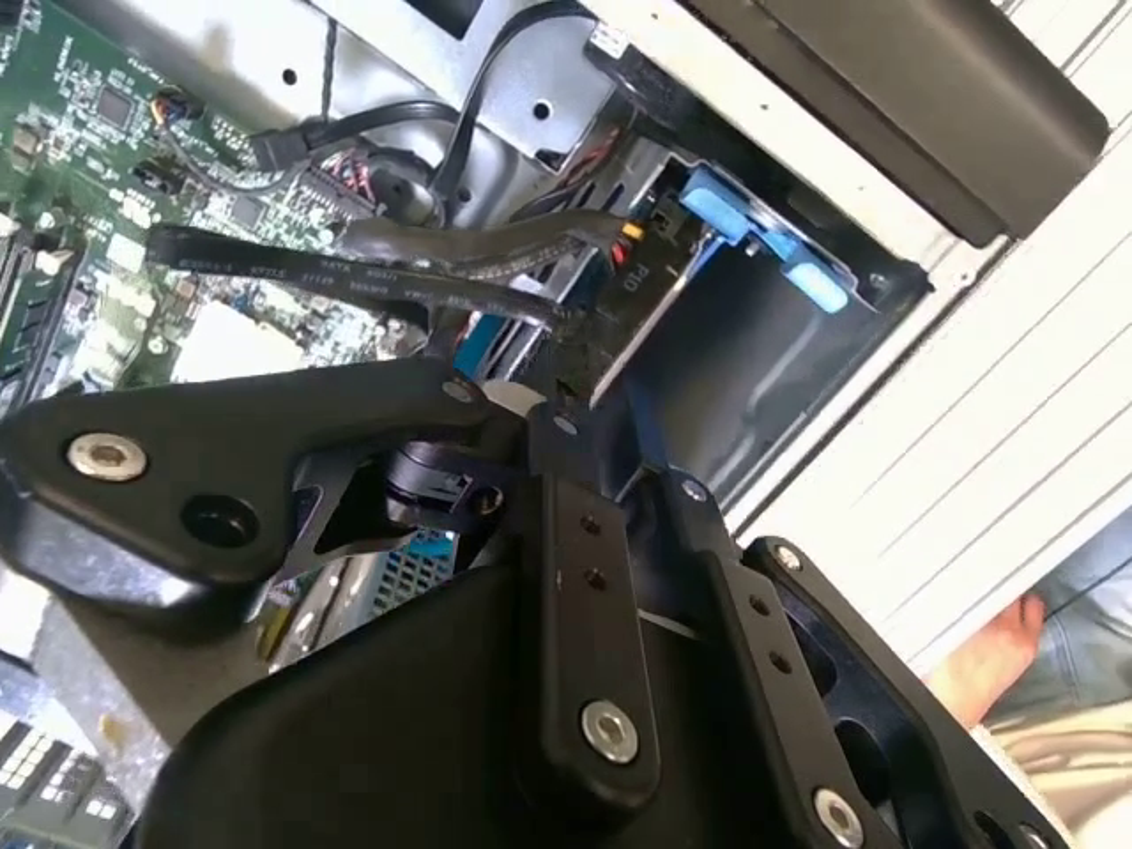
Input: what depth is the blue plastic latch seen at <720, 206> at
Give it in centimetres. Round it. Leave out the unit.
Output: 16
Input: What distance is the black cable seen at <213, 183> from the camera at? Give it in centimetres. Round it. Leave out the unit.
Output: 28
